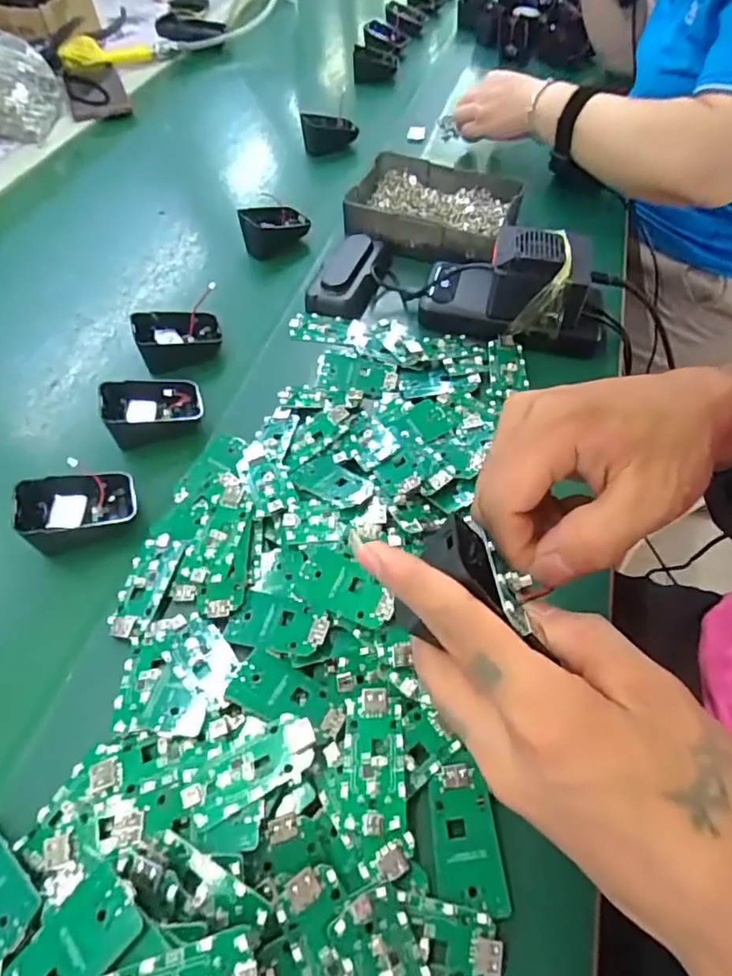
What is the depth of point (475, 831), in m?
0.284
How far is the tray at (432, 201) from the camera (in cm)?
60.7
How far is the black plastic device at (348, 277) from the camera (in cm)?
54.9
